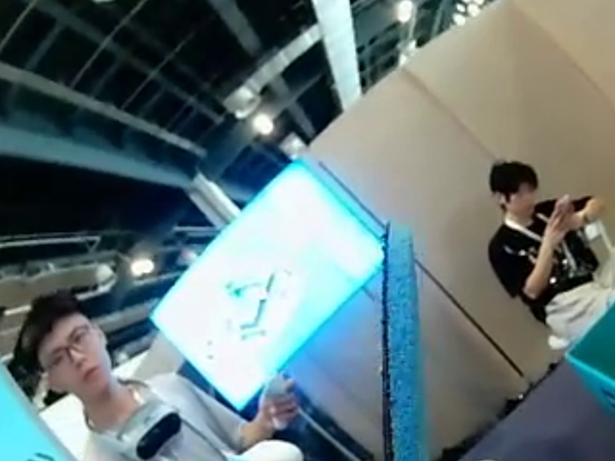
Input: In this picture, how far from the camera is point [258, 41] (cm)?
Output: 548
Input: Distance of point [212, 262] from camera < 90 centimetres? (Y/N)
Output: N
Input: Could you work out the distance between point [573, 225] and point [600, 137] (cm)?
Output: 70
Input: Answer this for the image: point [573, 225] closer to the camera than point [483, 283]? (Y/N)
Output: Y
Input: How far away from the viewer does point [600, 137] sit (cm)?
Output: 169
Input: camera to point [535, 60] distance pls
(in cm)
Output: 178
